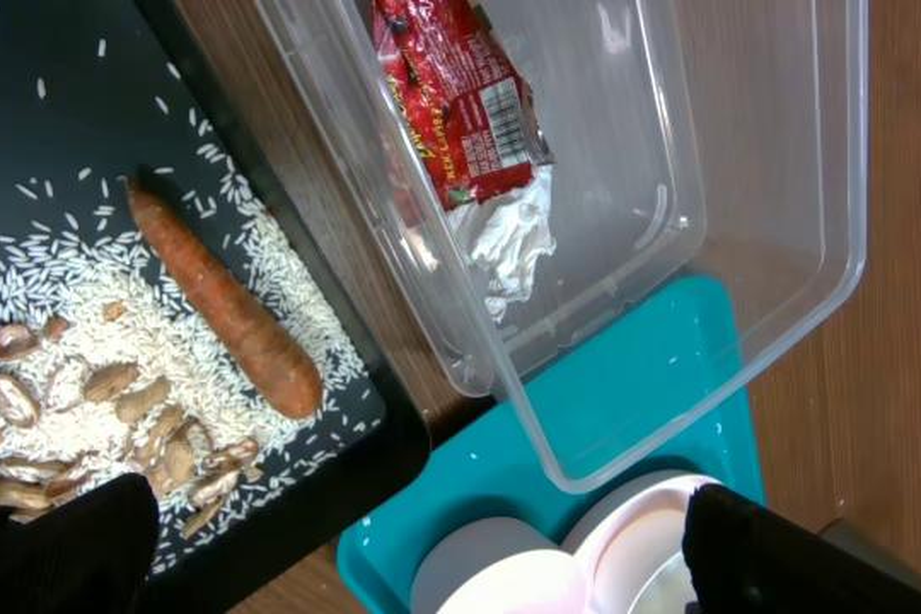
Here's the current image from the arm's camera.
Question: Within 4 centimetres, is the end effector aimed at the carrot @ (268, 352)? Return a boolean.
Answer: false

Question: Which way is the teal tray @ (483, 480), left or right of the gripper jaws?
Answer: right

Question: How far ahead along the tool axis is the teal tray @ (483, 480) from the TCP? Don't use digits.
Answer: twenty centimetres

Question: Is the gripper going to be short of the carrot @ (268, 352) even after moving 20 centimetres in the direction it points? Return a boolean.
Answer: false

